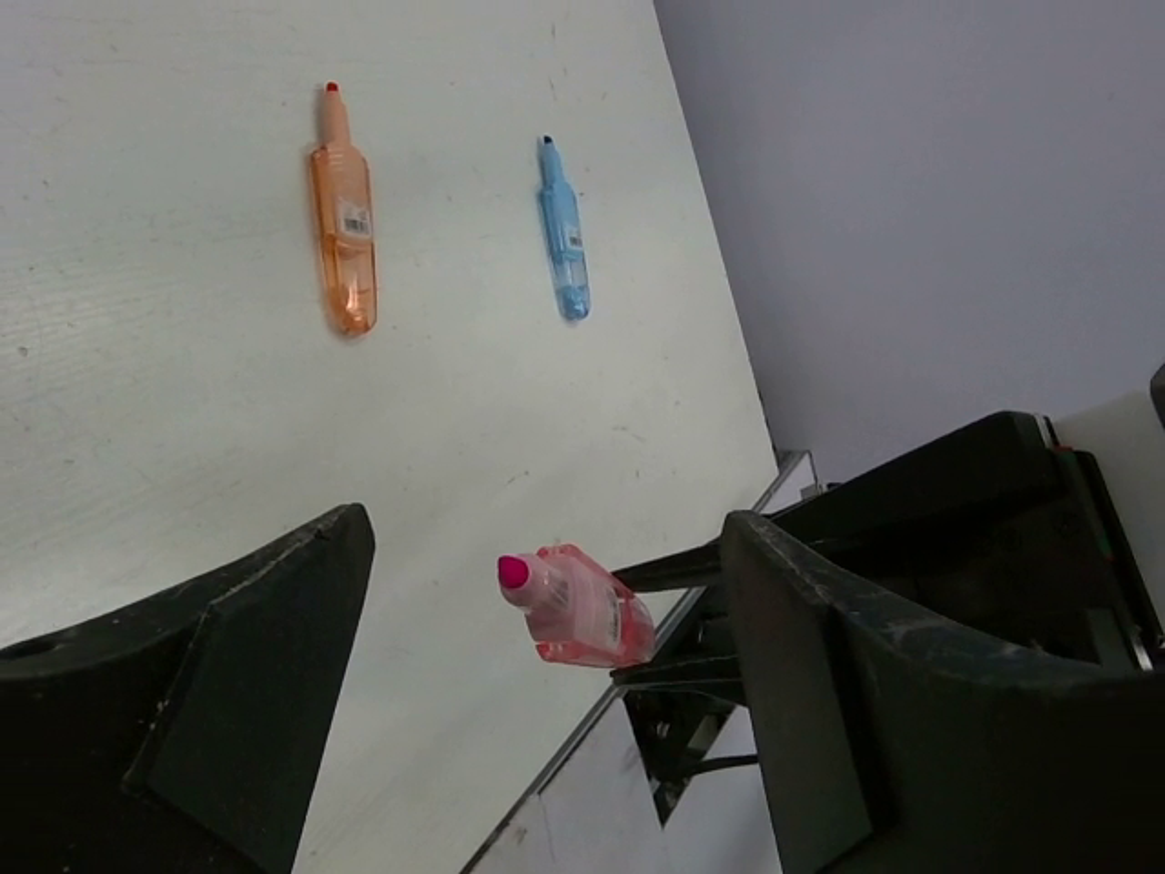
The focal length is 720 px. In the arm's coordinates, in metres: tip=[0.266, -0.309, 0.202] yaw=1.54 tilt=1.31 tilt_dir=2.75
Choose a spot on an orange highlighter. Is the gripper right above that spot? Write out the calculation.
Orange highlighter: pixel (341, 186)
Where the gripper would land: (155, 560)
Error right in the image ≈ 0.047 m
Error up in the image ≈ 0.169 m
Image right, in the arm's axes = (cos(yaw), sin(yaw)) = (cos(1.54), sin(1.54)) = (0.031, 1.000)
Image up, in the arm's axes = (-sin(yaw), cos(yaw)) = (-1.000, 0.031)
Move = error right · image right + error up · image up = 0.047 · (0.031, 1.000) + 0.169 · (-1.000, 0.031) = (-0.168, 0.052) m
Target = tip + move = (0.266, -0.309) + (-0.168, 0.052) = (0.098, -0.257) m
Length of the move = √((-0.168)² + 0.052²) = 0.176 m
Lined up (within 0.02 m)? 0.176 ≥ 0.02, so no
